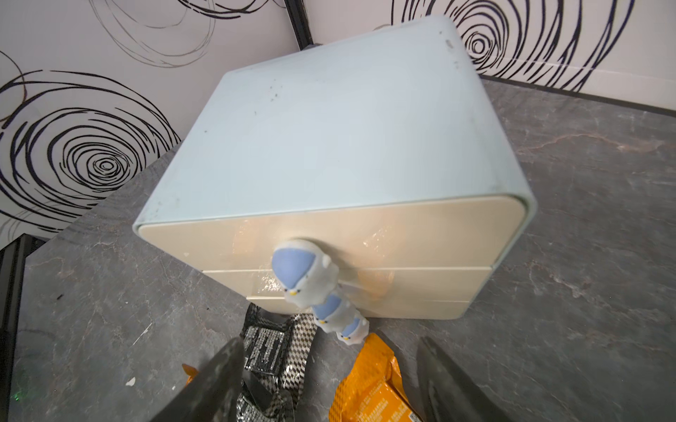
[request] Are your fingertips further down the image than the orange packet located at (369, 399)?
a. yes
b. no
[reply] b. no
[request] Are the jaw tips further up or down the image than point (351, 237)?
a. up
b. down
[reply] b. down
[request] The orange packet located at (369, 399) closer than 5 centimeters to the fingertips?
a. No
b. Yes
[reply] a. No
